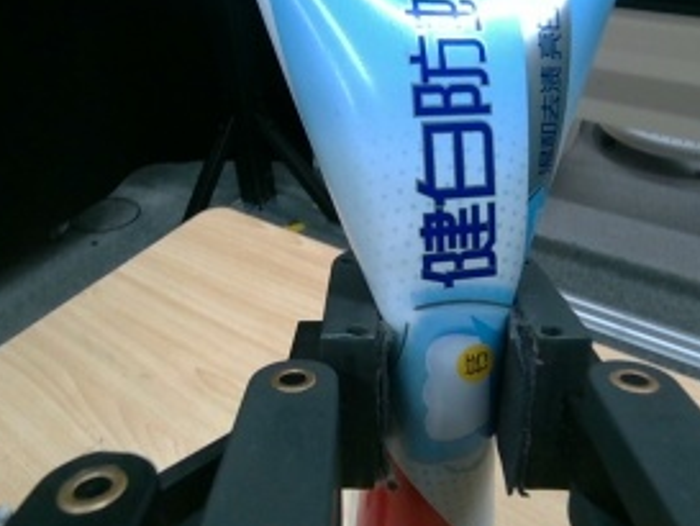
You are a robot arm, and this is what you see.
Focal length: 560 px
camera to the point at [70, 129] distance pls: about 1.34 metres
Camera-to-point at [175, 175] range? about 1.86 metres
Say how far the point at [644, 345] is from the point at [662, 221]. about 0.49 metres
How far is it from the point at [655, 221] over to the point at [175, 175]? about 1.47 metres
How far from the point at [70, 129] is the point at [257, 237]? about 1.00 metres
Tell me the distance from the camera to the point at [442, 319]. about 0.08 metres
